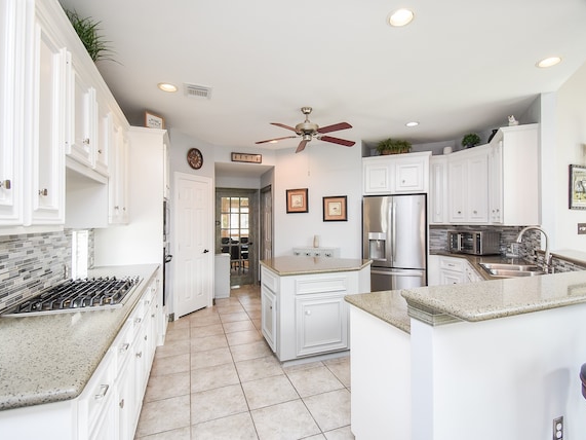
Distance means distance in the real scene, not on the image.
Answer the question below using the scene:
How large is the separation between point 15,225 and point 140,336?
3.83 feet

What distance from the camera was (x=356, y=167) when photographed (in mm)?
4558

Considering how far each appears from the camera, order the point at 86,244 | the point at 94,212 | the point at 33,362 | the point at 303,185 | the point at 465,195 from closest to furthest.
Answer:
the point at 33,362 → the point at 94,212 → the point at 86,244 → the point at 465,195 → the point at 303,185

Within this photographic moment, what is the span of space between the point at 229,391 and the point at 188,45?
2.63m

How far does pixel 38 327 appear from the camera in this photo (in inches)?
51.1

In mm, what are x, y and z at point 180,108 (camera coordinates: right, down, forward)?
(-1257, -1249, 3312)

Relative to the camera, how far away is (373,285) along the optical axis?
4358 mm

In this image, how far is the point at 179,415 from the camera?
2043mm

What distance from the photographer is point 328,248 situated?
4616mm

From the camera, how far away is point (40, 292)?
1.86 m

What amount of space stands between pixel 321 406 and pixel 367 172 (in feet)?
10.9

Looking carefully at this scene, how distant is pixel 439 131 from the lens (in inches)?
163

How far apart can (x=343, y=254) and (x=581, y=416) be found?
11.2 ft

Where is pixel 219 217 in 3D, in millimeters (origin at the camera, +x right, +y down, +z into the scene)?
(-1490, -54, 5983)

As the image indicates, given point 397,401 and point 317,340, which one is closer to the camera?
point 397,401

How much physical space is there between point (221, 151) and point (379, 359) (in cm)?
421

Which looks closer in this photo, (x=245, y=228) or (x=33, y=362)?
(x=33, y=362)

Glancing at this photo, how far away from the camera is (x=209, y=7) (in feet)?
5.74

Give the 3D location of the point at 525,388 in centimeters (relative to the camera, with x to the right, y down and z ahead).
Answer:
(96, 69, 116)

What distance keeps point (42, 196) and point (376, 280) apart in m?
3.97

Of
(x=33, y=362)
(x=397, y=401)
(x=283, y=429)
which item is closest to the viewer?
(x=33, y=362)

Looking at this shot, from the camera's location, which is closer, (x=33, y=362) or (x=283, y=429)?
(x=33, y=362)

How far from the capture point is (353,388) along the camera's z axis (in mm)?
1634
